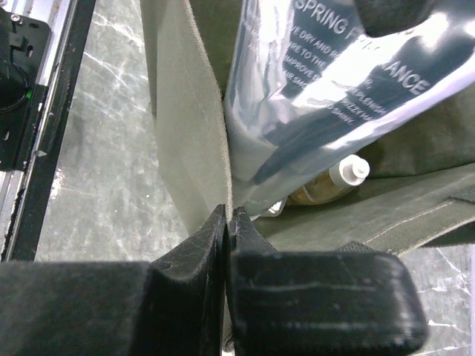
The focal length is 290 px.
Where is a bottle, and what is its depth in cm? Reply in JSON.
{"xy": [350, 172], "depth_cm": 27.2}
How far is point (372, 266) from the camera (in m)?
0.03
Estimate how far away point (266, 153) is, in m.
0.12
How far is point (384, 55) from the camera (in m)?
0.07
